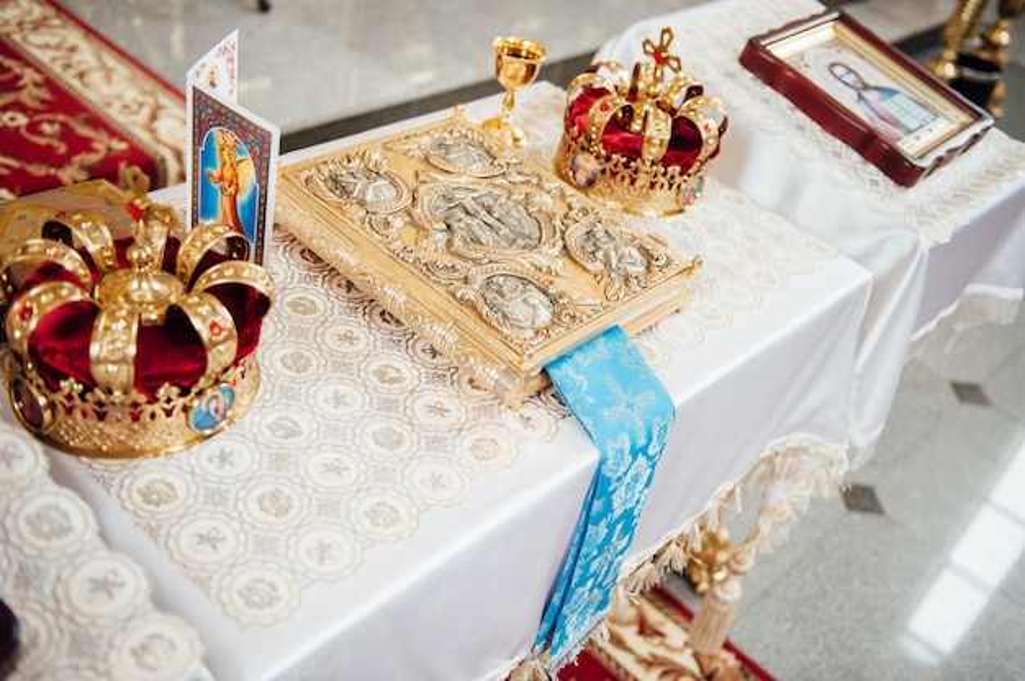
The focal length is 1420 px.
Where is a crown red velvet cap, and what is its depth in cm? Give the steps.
Pixel: (153, 342)
Edges: (31, 336), (261, 323)
Size in the image = √((261 − 31)² + (336 − 323)²) = 230 px
Actual size ≈ 18.2 cm
Distance from the camera = focal length × actual size ÷ size in the image = 1420 × 18.2 ÷ 230 = 112.4 cm
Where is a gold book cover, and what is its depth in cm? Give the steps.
Pixel: (480, 248)
Edges: (280, 175), (677, 310)
Size in the image = √((677 − 280)² + (310 − 175)²) = 419 px
Actual size ≈ 40.4 cm
Distance from the camera = focal length × actual size ÷ size in the image = 1420 × 40.4 ÷ 419 = 136.9 cm
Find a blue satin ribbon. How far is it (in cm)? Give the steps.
Pixel: (616, 480)
Edges: (560, 667), (626, 336)
Size in the image = √((626 − 560)² + (667 − 336)²) = 338 px
Actual size ≈ 30.6 cm
Distance from the camera = focal length × actual size ÷ size in the image = 1420 × 30.6 ÷ 338 = 128.6 cm
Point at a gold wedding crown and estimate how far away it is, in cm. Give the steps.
Pixel: (639, 133)
Edges: (595, 198), (680, 63)
Size in the image = √((680 − 595)² + (198 − 63)²) = 160 px
Actual size ≈ 17.9 cm
Distance from the camera = focal length × actual size ÷ size in the image = 1420 × 17.9 ÷ 160 = 158.9 cm
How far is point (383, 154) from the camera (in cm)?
147.4
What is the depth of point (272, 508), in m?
1.124
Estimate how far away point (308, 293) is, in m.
1.348
